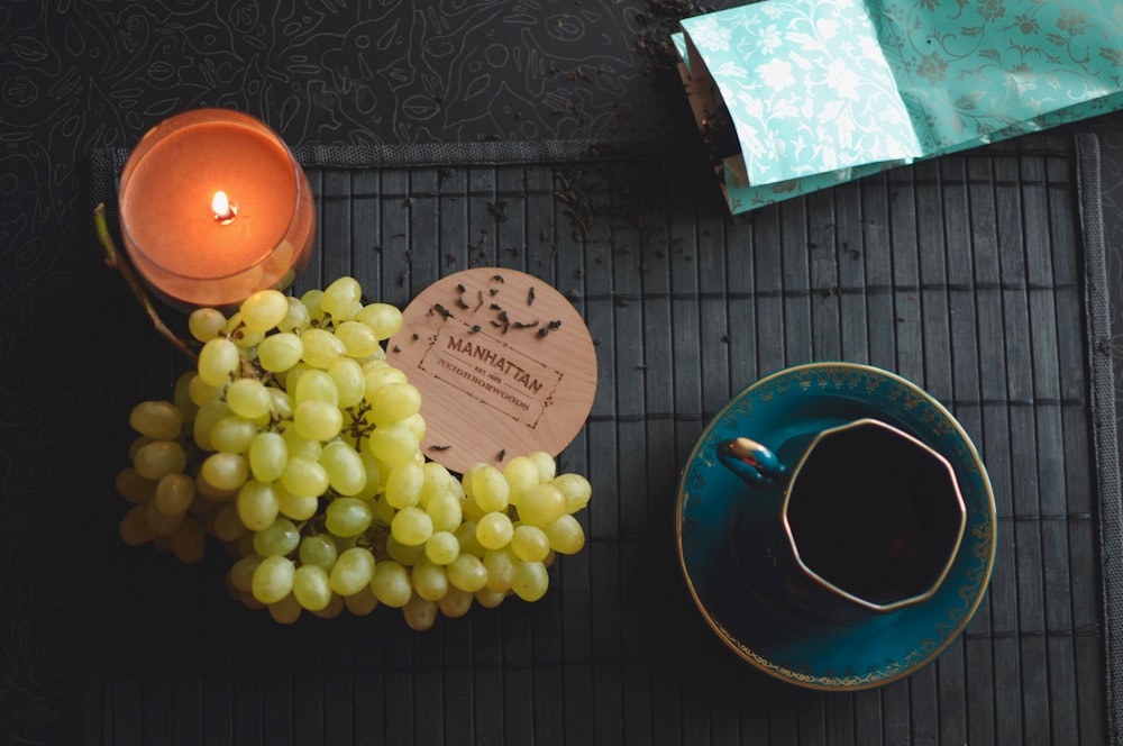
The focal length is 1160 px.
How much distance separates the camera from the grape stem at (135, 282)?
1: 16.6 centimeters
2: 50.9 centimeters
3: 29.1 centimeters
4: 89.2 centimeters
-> 2
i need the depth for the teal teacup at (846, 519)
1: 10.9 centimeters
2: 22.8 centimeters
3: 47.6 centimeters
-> 3
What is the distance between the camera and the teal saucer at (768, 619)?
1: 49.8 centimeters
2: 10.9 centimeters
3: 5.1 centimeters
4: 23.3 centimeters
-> 1
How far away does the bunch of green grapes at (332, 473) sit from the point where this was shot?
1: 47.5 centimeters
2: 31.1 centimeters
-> 1
